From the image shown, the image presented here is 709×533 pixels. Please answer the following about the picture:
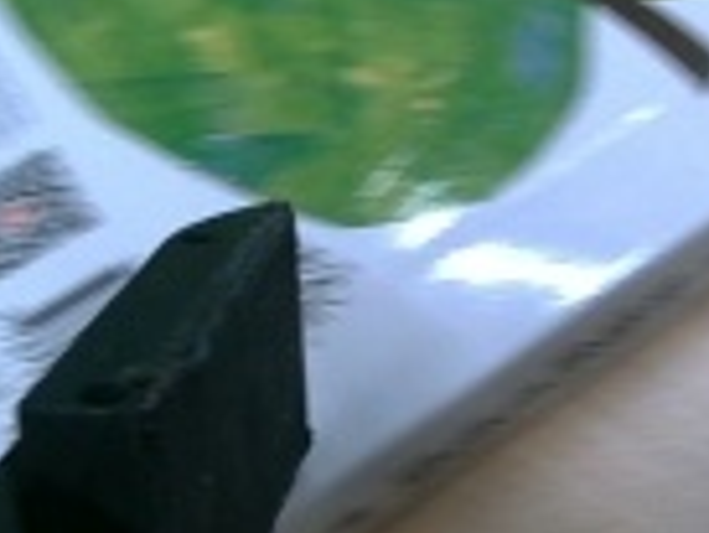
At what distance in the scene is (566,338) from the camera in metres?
0.118

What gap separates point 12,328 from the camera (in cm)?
11.3

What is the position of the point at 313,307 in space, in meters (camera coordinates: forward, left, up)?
(0.111, 0.003, -0.004)

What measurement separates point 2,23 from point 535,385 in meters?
0.085

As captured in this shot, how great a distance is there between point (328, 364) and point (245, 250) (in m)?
0.018

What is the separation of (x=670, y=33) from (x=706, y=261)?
0.029 m

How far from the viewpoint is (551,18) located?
0.135m

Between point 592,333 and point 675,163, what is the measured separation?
0.069ft

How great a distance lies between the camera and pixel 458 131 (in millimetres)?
128

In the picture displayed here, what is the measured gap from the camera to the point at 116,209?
0.393ft

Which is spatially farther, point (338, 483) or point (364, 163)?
point (364, 163)

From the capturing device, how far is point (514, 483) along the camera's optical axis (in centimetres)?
12.2

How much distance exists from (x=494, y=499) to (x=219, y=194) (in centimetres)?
4.4

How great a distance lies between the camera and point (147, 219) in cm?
11.6

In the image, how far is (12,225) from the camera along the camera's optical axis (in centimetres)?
13.5

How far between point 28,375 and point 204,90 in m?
0.047

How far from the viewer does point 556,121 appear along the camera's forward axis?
126mm

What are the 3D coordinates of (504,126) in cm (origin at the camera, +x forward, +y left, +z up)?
(12.7, -1.7, 1.6)

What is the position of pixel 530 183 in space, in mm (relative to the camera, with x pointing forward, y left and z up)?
(123, -20, 9)

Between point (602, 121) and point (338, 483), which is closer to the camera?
point (338, 483)
